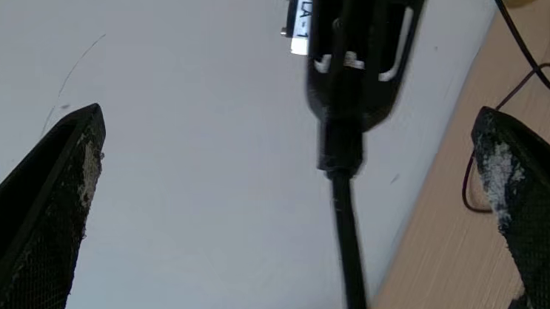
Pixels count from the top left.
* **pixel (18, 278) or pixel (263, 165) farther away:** pixel (263, 165)
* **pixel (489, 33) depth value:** 574 mm
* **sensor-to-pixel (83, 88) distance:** 506 mm
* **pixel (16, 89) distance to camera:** 494 mm
